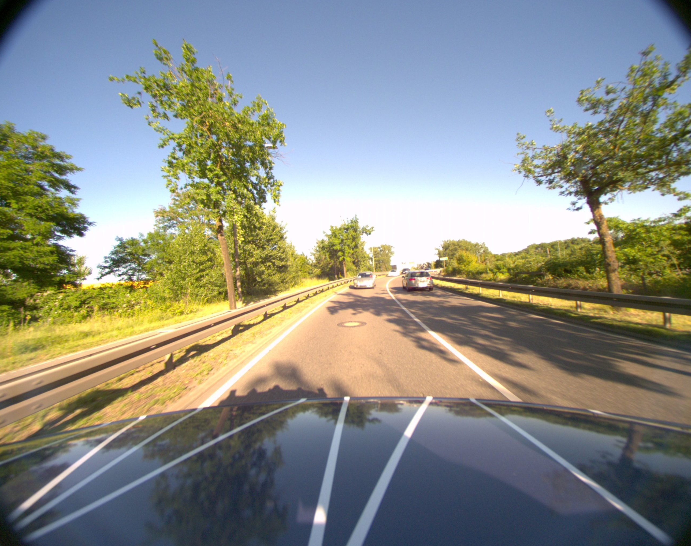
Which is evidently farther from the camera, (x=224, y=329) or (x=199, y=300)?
(x=199, y=300)

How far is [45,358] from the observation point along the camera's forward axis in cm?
573

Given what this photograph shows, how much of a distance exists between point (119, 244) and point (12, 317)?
12.5 metres

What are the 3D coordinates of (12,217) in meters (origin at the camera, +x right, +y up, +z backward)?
(-14.05, 2.34, -10.44)

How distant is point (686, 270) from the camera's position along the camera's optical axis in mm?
10530

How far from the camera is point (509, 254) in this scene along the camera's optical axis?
20176 millimetres

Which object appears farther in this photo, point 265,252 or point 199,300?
point 265,252

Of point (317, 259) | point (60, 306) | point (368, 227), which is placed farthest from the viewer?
point (317, 259)

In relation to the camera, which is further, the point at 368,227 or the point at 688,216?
the point at 368,227

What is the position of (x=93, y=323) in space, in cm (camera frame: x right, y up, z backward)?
(-1001, -201, -979)

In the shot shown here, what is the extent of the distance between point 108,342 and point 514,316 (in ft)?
40.4

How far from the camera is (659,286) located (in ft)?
29.7

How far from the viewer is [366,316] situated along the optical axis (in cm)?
903

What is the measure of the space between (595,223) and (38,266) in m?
20.7

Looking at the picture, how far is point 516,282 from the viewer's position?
16005mm

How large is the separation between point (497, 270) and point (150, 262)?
91.0 feet

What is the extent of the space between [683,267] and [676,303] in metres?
3.80

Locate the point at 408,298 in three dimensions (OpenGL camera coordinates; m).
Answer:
(3.65, -1.48, -14.07)

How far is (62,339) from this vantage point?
670 centimetres

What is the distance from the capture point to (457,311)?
30.9 feet

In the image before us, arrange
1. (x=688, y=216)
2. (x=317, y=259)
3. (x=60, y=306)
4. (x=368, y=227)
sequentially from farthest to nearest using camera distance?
(x=317, y=259) > (x=368, y=227) > (x=60, y=306) > (x=688, y=216)

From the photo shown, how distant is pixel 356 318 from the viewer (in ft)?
28.4

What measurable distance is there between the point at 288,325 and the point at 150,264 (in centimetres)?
1770
